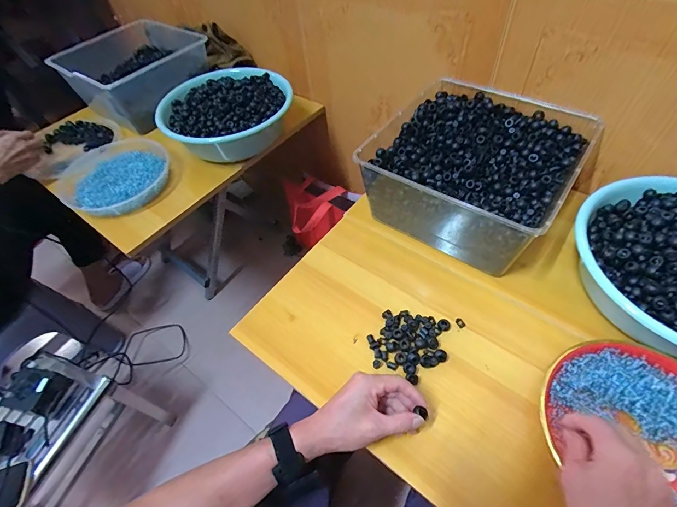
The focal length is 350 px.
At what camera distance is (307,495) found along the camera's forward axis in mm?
471

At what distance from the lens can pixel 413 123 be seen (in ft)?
2.064

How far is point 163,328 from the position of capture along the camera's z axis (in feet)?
3.642

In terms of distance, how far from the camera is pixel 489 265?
1.830ft

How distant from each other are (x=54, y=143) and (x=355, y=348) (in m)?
0.922

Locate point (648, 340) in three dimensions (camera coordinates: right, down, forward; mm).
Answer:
(417, 117, 476)

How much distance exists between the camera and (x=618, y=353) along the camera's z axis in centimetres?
45.7

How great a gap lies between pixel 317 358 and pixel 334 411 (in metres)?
0.113

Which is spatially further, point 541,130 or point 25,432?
point 25,432

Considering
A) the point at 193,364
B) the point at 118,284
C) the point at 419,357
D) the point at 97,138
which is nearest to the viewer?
the point at 419,357

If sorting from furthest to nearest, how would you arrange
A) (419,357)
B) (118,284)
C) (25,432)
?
(118,284)
(25,432)
(419,357)

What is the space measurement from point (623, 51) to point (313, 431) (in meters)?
0.648

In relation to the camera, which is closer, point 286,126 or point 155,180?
point 155,180

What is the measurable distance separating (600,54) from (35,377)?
1.116 m

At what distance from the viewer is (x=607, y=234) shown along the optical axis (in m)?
0.511

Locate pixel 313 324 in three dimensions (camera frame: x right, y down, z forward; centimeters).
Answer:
(-4.0, 11.1, 55.1)

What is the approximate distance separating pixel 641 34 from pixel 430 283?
0.448 metres

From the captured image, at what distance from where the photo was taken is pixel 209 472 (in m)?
0.373

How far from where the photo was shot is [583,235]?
49.7 cm

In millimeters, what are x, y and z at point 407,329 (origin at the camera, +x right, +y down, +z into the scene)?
(102, 112, 521)

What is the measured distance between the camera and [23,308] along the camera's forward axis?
80.9cm

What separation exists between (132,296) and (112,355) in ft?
0.753

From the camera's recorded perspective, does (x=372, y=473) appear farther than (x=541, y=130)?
Yes
